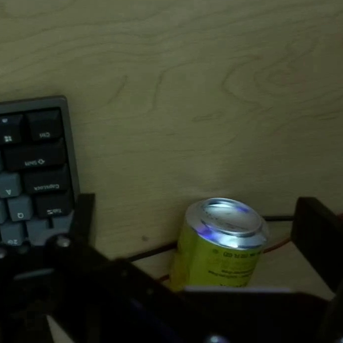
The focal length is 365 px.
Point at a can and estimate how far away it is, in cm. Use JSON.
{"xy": [220, 253], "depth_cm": 27.0}
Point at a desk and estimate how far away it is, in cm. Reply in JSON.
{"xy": [190, 100], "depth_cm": 28.5}
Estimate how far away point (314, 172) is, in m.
0.33
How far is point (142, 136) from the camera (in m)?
0.29
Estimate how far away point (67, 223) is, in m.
0.28
